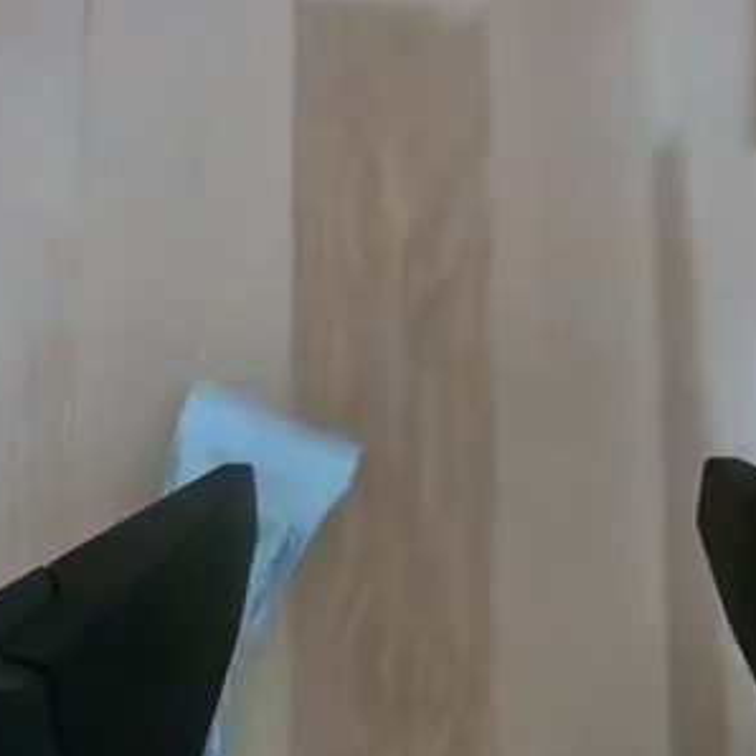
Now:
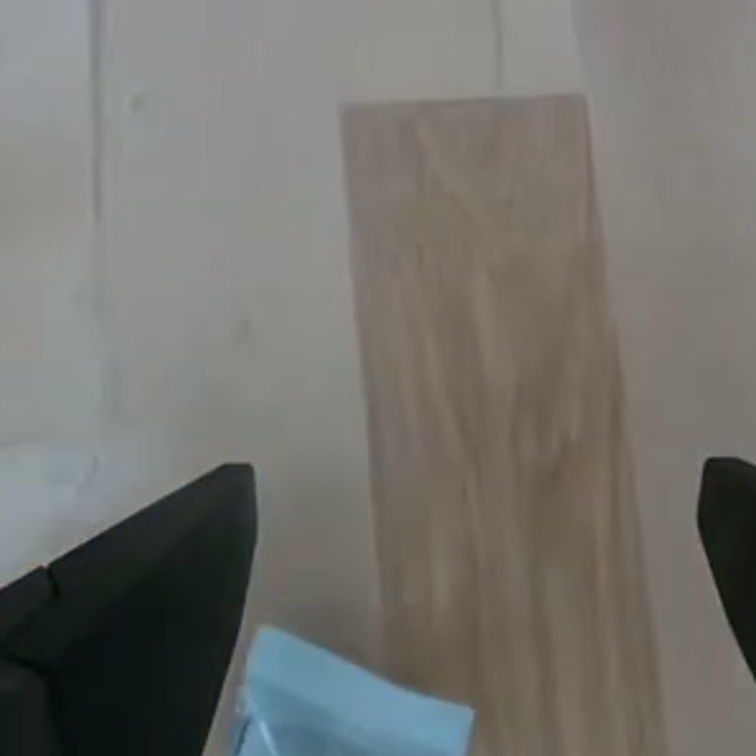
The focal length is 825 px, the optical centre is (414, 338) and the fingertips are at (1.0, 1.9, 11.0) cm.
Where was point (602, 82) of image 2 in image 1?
out of view
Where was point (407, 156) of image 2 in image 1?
[344, 41]
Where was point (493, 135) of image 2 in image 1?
[413, 36]
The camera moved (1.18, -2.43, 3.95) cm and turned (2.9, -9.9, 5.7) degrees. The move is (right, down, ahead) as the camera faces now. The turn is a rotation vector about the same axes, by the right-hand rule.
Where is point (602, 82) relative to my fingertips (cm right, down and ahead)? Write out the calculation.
Match in image 1: out of view, so can't triangulate
Depth ≈ 15.5 cm
Right of the camera = (x - centre x) × depth / focal length = (602 - 414) × 15.5 / 825 = 3.5 cm
Down from the camera = (y - centre y) × depth / focal length = (82 - 338) × 15.5 / 825 = -4.8 cm
Offset = (right, down, depth) - fingertips = (3.5, -4.8, 15.5) - (1.0, 1.9, 11.0) = (2.5, -6.7, 4.5) cm
Between the fingers? no
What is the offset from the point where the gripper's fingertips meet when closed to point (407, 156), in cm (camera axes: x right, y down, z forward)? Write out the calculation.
Match in image 1: (344, 41)
Lens distortion: small
With the camera's turn undone = (344, 41) rotated by (-2.9, 9.9, -5.7) degrees = (460, 89)
Disparity in y = 89 - 156 = -67 px
Pixels from centre = 89 - 338 = -249 px
Depth = (focal length × move down - pixels from centre × move ahead) / disparity = (825 × (-2.43) - (-249) × 3.95) / (-67) = (-2004.75 - (-983.55)) / (-67) = -1021.2 / (-67) = 15.2 cm
Right of the camera = (x - centre x) × depth / focal length = (407 - 414) × 15.2 / 825 = -0.1 cm
Down from the camera = (y - centre y) × depth / focal length = (156 - 338) × 15.2 / 825 = -3.4 cm
Offset = (right, down, depth) - fingertips = (-0.1, -3.4, 15.2) - (1.0, 1.9, 11.0) = (-1.1, -5.3, 4.2) cm
Between the fingers? no
